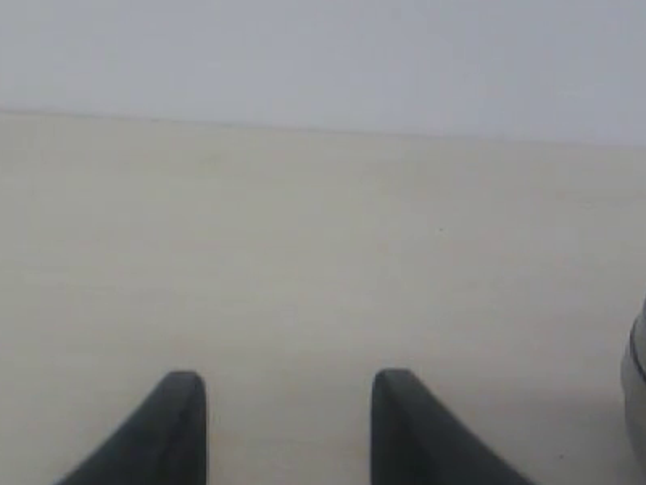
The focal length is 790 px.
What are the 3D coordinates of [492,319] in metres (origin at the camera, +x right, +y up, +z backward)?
(0.099, -0.045, -0.468)

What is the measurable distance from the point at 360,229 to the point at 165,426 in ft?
1.48

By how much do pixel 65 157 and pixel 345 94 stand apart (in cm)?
23.7

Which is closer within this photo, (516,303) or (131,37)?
(516,303)

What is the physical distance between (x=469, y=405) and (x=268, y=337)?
0.11 meters

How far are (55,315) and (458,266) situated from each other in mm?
250

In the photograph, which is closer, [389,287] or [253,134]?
[389,287]

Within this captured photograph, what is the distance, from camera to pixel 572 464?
0.37 meters

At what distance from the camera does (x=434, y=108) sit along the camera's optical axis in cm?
68.4

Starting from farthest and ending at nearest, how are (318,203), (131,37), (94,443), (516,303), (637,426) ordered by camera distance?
1. (131,37)
2. (318,203)
3. (516,303)
4. (637,426)
5. (94,443)

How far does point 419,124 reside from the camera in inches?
27.27

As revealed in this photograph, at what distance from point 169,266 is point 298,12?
0.847ft

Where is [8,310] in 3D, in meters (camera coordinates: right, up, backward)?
(-0.175, -0.038, -0.438)

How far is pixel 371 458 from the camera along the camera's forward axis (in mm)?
362

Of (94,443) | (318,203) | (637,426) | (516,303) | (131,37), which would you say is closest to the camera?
(94,443)

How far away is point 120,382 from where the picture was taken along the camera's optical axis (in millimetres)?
394

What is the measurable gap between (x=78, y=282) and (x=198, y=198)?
0.13 meters

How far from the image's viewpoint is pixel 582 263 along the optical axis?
53.2 cm

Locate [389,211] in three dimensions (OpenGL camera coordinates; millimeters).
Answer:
(48, 22, -572)

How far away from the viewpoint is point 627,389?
344 mm

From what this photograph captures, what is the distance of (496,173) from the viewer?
0.64 m

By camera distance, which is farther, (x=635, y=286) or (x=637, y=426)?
(x=635, y=286)

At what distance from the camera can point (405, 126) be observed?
0.69 meters
